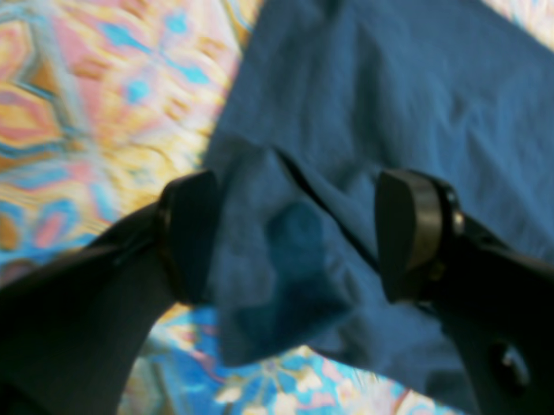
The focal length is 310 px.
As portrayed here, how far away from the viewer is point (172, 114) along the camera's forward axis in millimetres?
183

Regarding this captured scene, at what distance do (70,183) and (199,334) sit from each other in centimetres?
9.9

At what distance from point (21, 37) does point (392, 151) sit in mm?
220

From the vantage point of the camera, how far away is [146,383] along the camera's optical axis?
15.6 centimetres

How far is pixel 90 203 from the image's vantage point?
16.6cm

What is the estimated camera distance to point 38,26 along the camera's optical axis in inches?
6.92

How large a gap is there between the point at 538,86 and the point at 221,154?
0.289m

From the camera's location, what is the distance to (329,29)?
218mm

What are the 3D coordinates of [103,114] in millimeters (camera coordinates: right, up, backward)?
(-91, 49, -175)

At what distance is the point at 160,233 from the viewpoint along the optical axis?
80mm

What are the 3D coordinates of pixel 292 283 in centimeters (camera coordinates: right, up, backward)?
(0.9, -4.4, -18.0)

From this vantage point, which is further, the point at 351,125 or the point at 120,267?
the point at 351,125

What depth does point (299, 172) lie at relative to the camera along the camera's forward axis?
0.190 metres

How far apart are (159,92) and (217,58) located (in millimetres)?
41

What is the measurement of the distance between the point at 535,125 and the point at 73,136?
337mm

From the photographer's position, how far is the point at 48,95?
171 millimetres

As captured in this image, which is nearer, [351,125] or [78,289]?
[78,289]

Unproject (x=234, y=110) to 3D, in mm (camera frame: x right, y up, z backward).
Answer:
(-25, 58, -192)

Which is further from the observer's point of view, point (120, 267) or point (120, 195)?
point (120, 195)

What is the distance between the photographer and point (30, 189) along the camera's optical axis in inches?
6.36

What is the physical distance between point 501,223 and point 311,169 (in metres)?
0.156

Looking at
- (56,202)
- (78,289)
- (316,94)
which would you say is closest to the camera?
(78,289)

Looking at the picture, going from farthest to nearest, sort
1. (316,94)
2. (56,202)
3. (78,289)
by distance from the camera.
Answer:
(316,94) > (56,202) > (78,289)
